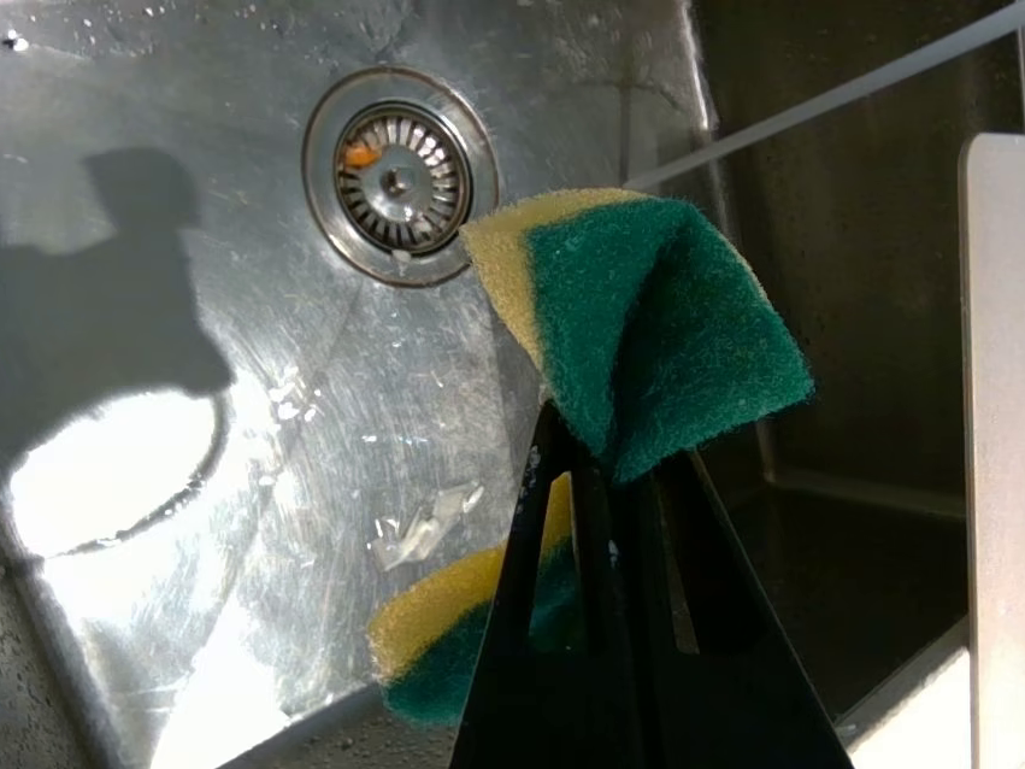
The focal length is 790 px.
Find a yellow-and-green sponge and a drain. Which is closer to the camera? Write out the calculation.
Yellow-and-green sponge: at (640, 317), depth ≈ 11.4 cm
Drain: at (399, 154), depth ≈ 44.2 cm
Depths: 11.4 < 44.2
Closer to the camera: yellow-and-green sponge
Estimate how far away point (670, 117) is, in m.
0.545
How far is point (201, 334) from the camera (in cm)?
38.4
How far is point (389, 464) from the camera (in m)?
0.443
